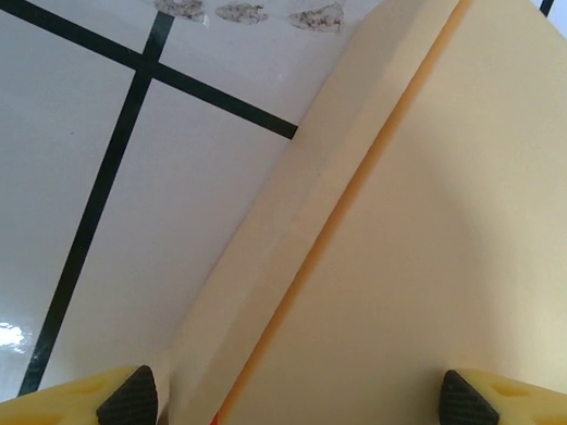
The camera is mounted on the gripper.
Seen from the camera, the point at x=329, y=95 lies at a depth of 4.2 inches.
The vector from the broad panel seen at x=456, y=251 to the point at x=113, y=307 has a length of 3.2 inches.
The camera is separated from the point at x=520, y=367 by 4.0 inches.
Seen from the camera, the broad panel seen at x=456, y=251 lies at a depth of 3.5 inches.
